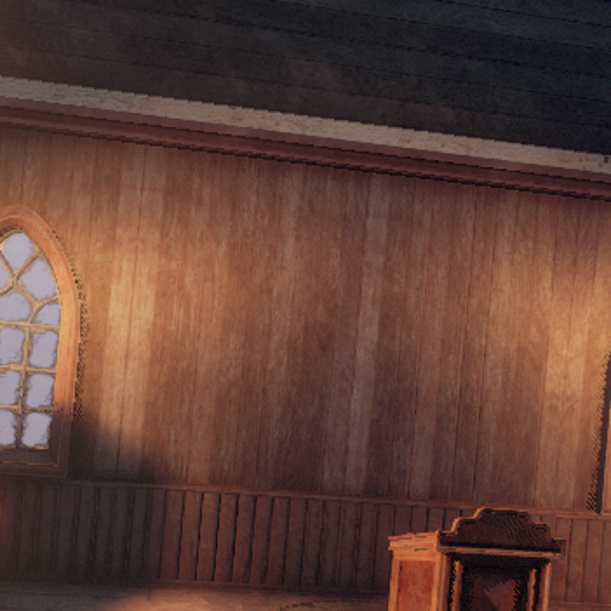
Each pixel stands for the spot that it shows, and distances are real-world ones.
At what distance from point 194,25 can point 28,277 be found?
21.7 metres

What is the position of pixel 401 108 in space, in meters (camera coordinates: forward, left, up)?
(5.43, -0.81, 1.76)

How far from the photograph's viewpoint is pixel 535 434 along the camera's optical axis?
18.0ft

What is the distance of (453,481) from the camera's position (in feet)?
17.2

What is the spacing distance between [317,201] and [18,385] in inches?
187

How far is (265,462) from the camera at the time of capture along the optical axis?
4.81 metres

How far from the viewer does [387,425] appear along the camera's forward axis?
5.13 m

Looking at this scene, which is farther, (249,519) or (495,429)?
(495,429)

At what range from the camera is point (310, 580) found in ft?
15.7

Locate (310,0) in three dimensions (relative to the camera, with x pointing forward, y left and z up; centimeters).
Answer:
(528, 1, 270)

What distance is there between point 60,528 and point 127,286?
6.98 ft

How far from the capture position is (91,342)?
177 inches

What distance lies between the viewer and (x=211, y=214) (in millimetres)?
4858

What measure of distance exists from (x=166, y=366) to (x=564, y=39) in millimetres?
4794

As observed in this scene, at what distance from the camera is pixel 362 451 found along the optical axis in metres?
5.05

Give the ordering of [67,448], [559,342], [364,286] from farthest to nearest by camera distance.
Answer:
1. [559,342]
2. [364,286]
3. [67,448]

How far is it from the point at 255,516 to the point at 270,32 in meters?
4.27

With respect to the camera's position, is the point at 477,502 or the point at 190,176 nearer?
the point at 190,176

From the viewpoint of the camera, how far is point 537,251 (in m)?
5.62

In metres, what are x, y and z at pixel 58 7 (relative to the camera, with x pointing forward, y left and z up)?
(4.69, 2.14, 2.55)

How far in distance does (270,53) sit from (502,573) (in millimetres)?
4420

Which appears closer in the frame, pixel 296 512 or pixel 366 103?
pixel 296 512

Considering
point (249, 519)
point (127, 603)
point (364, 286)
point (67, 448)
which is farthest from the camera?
point (364, 286)
